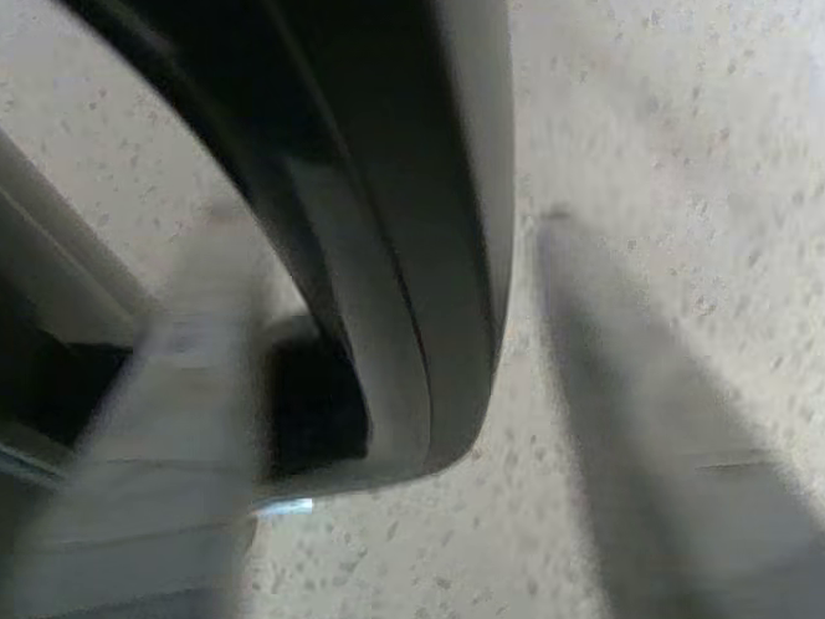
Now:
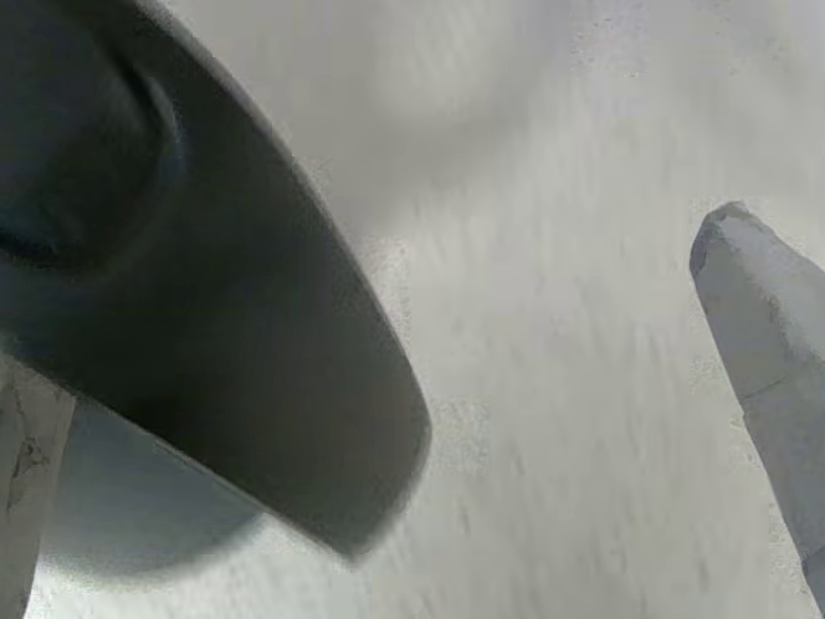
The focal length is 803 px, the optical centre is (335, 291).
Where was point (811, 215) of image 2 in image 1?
[675, 258]
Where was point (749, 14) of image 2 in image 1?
[570, 20]
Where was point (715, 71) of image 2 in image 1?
[541, 92]
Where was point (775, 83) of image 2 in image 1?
[611, 101]
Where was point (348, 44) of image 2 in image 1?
[103, 97]
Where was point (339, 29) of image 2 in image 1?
[90, 79]
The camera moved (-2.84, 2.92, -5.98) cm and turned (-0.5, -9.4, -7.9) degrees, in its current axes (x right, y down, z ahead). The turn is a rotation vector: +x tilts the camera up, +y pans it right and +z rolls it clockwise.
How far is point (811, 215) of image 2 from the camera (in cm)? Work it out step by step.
Same point in image 1: (675, 258)
Lens distortion: small
With the camera's turn undone = (675, 258) rotated by (0.5, 9.4, 7.9) degrees = (845, 309)
Parallax in y = 309 - 215 = 94 px
Pixels from centre = 309 - 291 = 18 px
Depth = (focal length * move down - pixels from centre * move ahead) / parallax = (803 * 2.92 - 18 * (-5.98)) / 94 = (2344.76 - (-107.64)) / 94 = 2452.4 / 94 = 26.1 cm
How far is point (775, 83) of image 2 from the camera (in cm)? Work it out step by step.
Same point in image 1: (611, 101)
Lens distortion: small
With the camera's turn undone = (611, 101) rotated by (0.5, 9.4, 7.9) degrees = (796, 131)
Parallax in y = 131 - 83 = 48 px
Pixels from centre = 131 - 291 = -160 px
Depth = (focal length * move down - pixels from centre * move ahead) / parallax = (803 * 2.92 - (-160) * (-5.98)) / 48 = (2344.76 - 956.8) / 48 = 1387.96 / 48 = 28.9 cm
